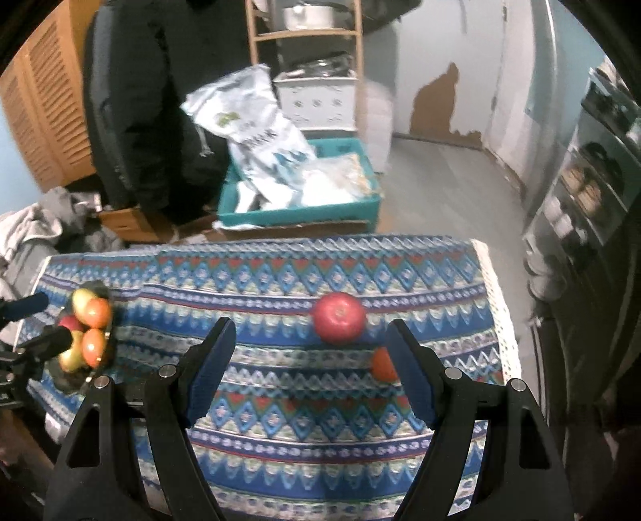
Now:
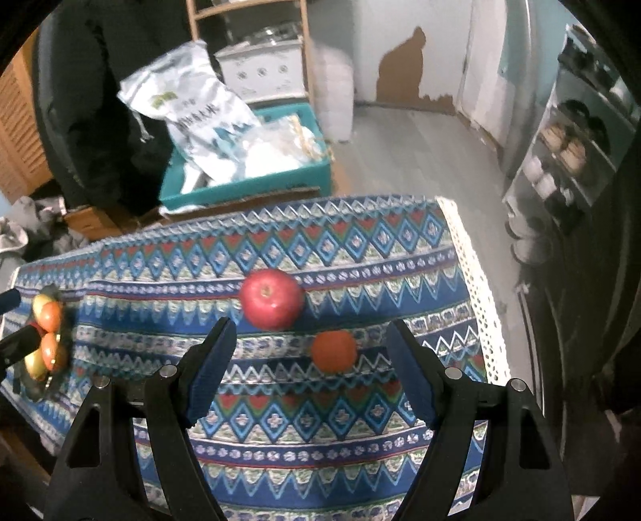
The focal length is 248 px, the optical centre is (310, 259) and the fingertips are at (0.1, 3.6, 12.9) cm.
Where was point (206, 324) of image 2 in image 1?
[272, 336]
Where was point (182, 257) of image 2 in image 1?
[250, 273]
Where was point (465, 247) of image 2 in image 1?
[493, 284]
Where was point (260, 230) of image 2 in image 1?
[326, 257]
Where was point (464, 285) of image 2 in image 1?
[491, 315]
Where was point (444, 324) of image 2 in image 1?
[473, 345]
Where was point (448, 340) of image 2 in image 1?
[477, 358]
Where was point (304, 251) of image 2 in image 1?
[364, 279]
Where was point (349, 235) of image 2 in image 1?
[402, 268]
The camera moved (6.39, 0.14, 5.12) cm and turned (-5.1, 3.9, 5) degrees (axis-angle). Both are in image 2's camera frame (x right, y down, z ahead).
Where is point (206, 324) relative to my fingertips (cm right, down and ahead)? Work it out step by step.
Match in image 1: (272, 336)
Lens distortion: too large to triangulate
Depth ~ 28.3 cm
Right of the camera ~ -13.0 cm
Down from the camera ~ 8.1 cm
Offset = (right, down, depth) - fingertips = (-13.0, 8.1, 28.3) - (0.1, 3.6, 12.9) = (-13.1, 4.5, 15.4) cm
Between the fingers? no
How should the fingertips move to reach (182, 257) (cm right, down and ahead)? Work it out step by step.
Match in image 1: (250, 273)
Lens distortion: too large to triangulate
Depth ~ 32.0 cm
Right of the camera ~ -18.2 cm
Down from the camera ~ -0.3 cm
Offset = (right, down, depth) - fingertips = (-18.2, -0.3, 32.0) - (0.1, 3.6, 12.9) = (-18.3, -3.9, 19.1) cm
Between the fingers? no
